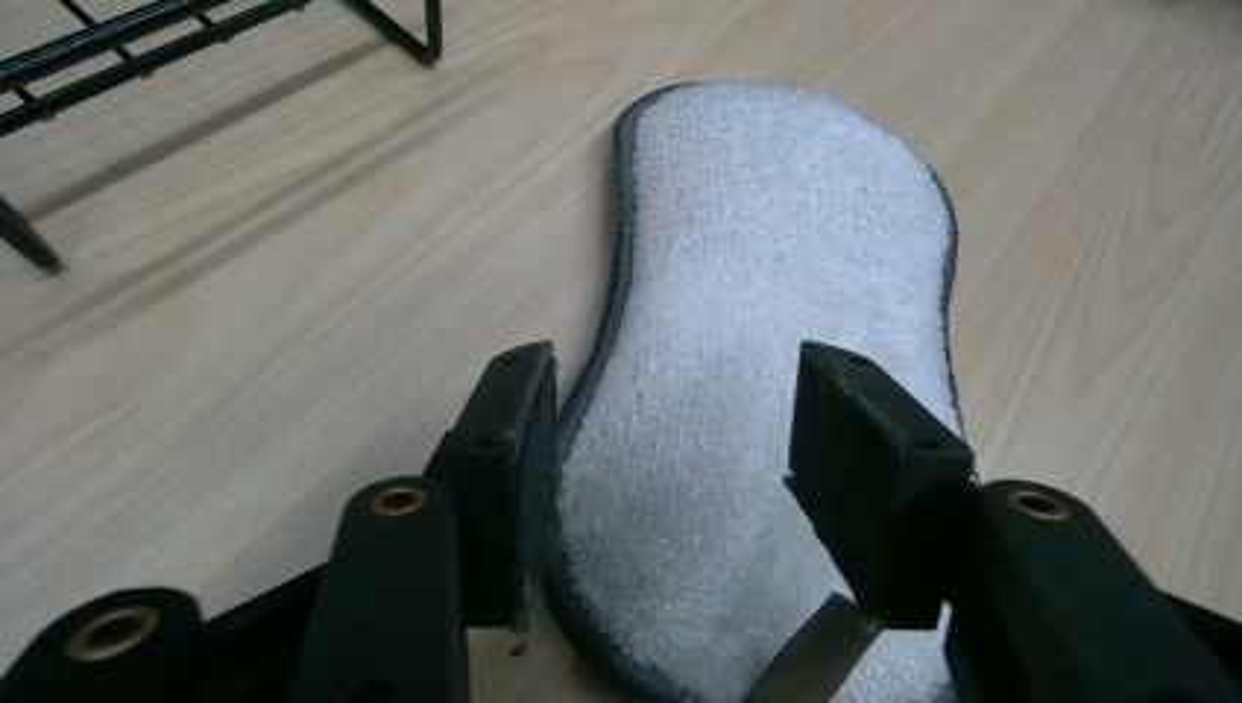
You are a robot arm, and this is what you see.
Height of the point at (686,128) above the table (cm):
1.6
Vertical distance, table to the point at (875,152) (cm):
1.9
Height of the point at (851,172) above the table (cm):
1.8
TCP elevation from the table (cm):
3.5
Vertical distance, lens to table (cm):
13.5
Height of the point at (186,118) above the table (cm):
0.0
